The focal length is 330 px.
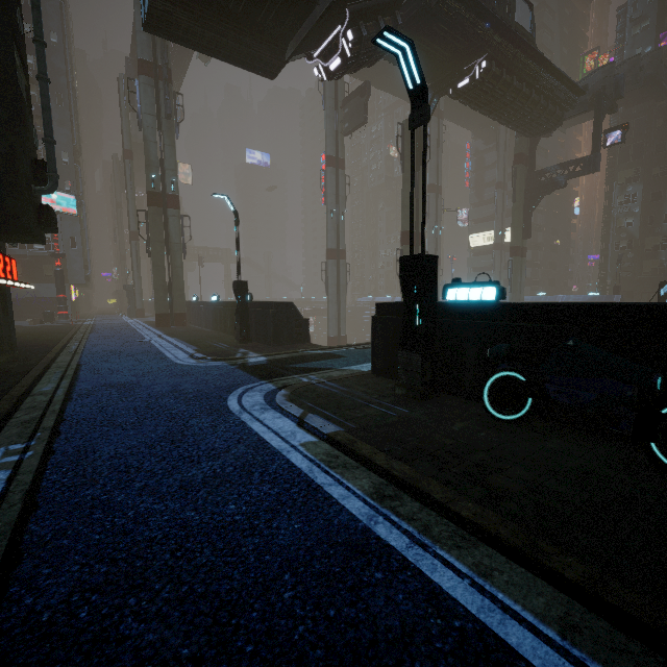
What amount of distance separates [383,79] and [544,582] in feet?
170

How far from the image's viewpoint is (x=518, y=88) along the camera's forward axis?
75.9 feet

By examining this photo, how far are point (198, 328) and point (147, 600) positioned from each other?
2360 cm

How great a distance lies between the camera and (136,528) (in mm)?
3156

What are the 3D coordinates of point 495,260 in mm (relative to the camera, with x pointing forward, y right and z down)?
(51406, 24980, -11325)

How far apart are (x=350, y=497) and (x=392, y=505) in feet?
1.48

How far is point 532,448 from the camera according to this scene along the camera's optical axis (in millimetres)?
4691

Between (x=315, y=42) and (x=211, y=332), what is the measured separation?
17.0 metres

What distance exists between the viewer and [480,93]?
74.4ft

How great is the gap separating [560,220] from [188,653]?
75.0 meters

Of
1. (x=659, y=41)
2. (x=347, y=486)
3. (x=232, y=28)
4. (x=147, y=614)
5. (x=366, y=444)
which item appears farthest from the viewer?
(x=659, y=41)

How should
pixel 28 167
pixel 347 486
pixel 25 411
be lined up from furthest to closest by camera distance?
1. pixel 28 167
2. pixel 25 411
3. pixel 347 486

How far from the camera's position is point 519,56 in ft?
70.9

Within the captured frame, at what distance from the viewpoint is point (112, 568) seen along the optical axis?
8.84 ft

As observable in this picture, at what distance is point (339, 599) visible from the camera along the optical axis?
2.39 meters

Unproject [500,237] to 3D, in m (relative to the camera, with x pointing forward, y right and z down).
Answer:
(51.31, 25.74, -14.83)

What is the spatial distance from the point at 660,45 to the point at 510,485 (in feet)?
217

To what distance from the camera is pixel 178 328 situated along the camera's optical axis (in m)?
24.5

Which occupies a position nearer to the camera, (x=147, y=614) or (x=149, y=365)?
(x=147, y=614)

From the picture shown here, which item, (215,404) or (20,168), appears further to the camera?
(20,168)

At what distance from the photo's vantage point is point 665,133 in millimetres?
42281

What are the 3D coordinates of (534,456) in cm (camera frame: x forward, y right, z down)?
(445, 268, 165)

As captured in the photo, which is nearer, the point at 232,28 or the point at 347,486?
the point at 347,486
